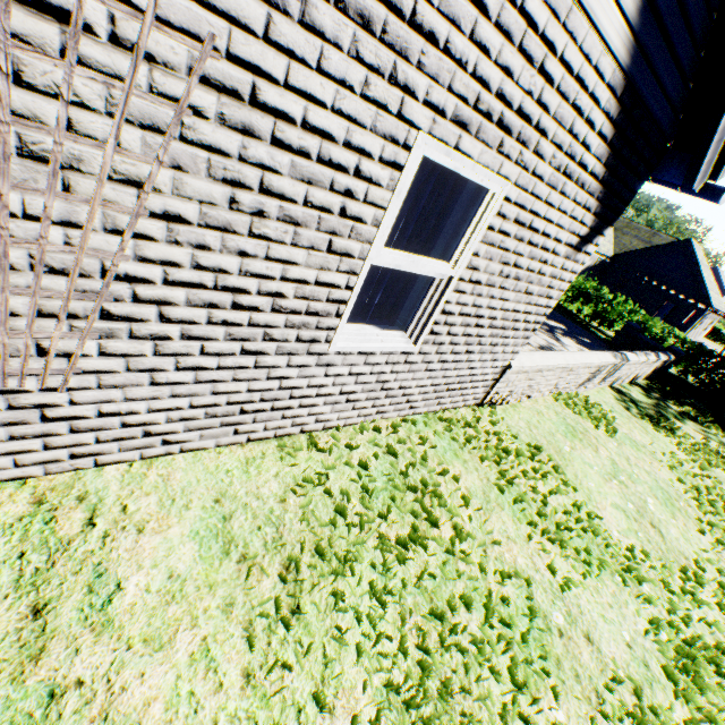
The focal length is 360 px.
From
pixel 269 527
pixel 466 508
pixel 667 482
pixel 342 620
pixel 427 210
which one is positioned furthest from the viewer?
pixel 667 482

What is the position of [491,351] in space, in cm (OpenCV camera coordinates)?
(156, -13, 441)

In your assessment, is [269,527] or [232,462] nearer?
[269,527]

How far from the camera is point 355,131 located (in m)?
1.92

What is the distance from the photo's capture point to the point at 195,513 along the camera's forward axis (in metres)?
2.42

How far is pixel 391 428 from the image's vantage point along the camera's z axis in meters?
3.96

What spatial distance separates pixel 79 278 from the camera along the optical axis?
5.55ft

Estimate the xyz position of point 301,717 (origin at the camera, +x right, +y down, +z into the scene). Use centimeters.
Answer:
(-30, 178, 181)

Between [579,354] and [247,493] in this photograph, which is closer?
[247,493]

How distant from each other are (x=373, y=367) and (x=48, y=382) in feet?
7.45

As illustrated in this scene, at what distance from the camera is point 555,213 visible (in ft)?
10.9

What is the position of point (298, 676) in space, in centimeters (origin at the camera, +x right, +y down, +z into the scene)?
(-34, 167, 193)

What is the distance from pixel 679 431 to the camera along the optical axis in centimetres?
805

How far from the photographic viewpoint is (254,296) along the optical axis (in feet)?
7.32

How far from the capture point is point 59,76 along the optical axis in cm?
128

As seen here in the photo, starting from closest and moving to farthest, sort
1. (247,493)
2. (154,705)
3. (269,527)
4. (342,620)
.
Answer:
(154,705)
(342,620)
(269,527)
(247,493)

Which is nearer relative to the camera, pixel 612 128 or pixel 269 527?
pixel 269 527

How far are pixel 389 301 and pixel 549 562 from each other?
2821mm

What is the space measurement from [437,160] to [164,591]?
2.99 meters

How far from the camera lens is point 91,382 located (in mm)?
2035

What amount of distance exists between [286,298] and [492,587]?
9.10 feet

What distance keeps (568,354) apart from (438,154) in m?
5.11

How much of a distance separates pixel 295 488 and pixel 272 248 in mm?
1817
